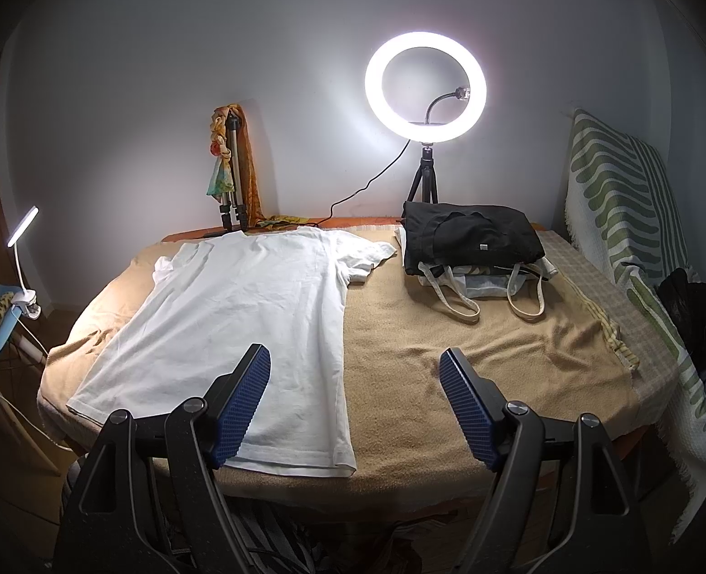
camera-to-point (423, 426) distance = 9.9 inches
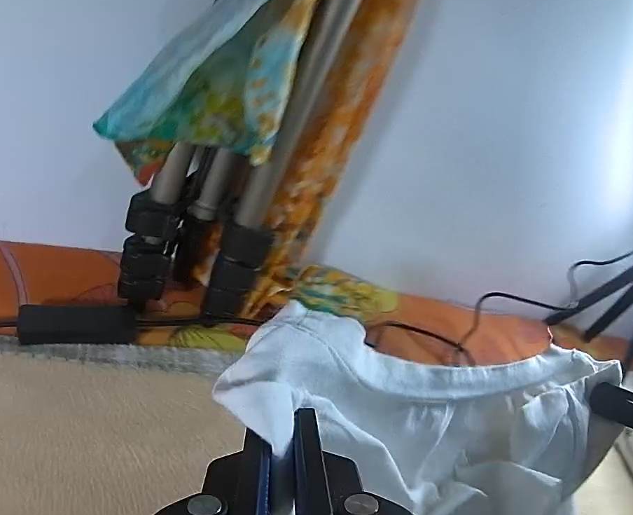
camera-to-point (266, 277) distance = 9.3 inches
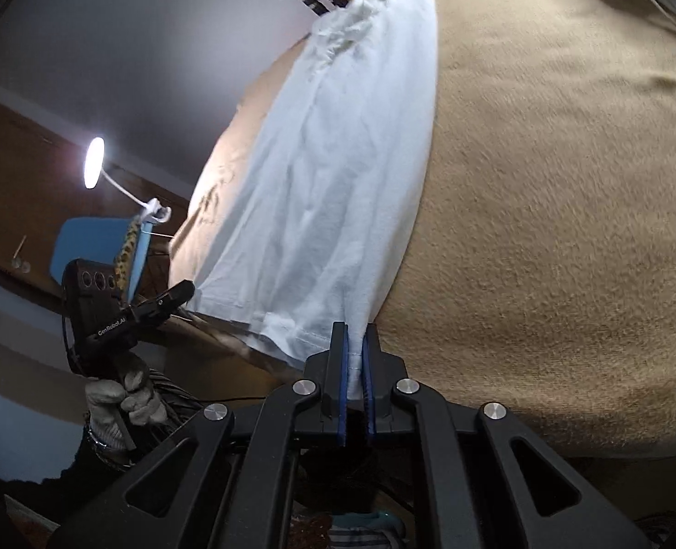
camera-to-point (360, 70) distance = 7.6 inches
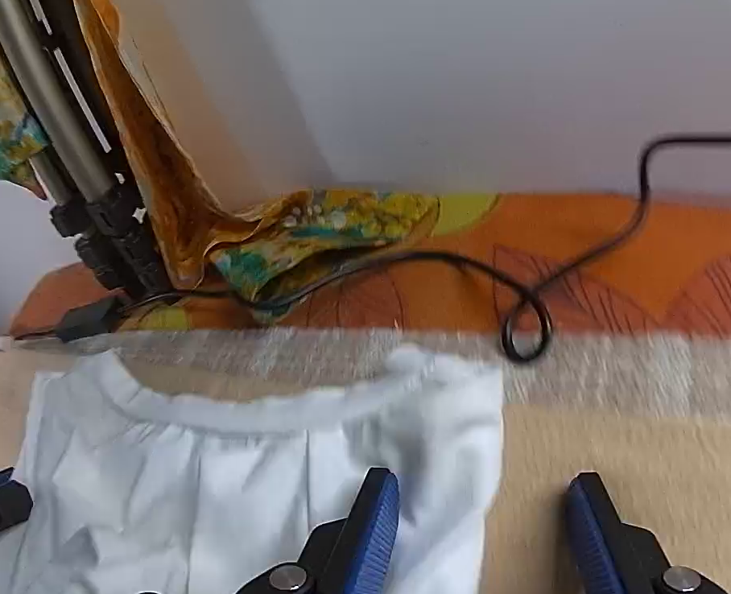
camera-to-point (485, 180) distance = 7.2 inches
